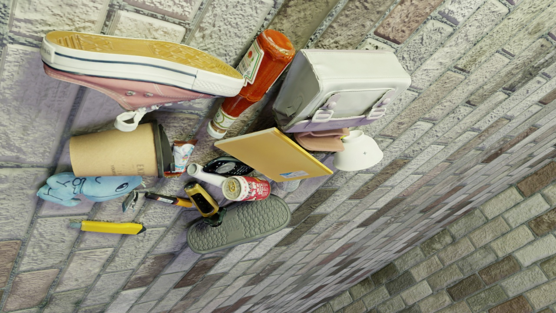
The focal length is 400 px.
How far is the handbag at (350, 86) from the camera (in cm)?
68.2
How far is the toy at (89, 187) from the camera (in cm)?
68.0
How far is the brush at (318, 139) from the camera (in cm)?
81.8
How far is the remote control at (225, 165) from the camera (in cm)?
82.1
